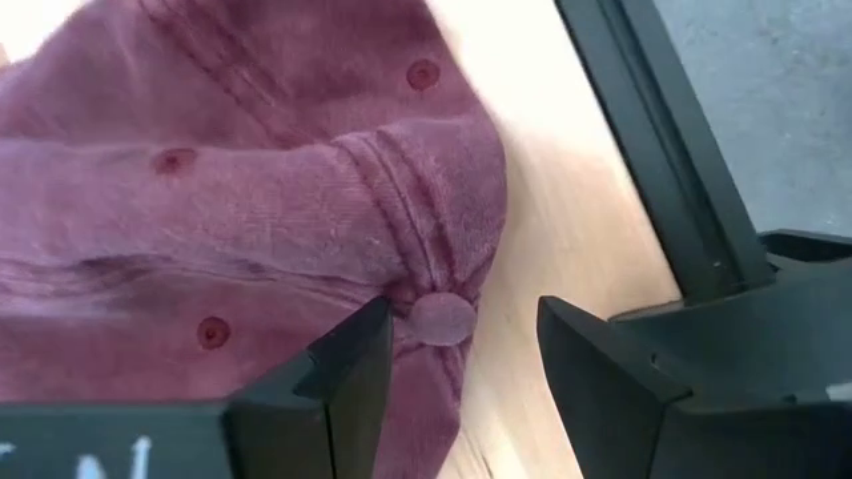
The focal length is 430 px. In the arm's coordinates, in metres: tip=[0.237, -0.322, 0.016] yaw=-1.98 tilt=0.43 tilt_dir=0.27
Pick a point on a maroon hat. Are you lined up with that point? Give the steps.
Maroon hat: at (253, 174)
Spot straight below the gripper: (471, 316)
Error right in the picture: about -0.047 m
Error up in the picture: about 0.036 m
Picture right, in the arm's axes = (cos(yaw), sin(yaw)) = (cos(-1.98), sin(-1.98)) = (-0.398, -0.917)
Picture up, in the arm's axes = (-sin(yaw), cos(yaw)) = (0.917, -0.398)
Move = error right * picture right + error up * picture up = -0.047 * (-0.398, -0.917) + 0.036 * (0.917, -0.398) = (0.052, 0.029) m
Target = tip + move = (0.237, -0.322) + (0.052, 0.029) = (0.289, -0.293) m
Distance to move = sqrt(0.052^2 + 0.029^2) = 0.060 m
Lined up (within 0.02 m)? 0.060 >= 0.02, so no
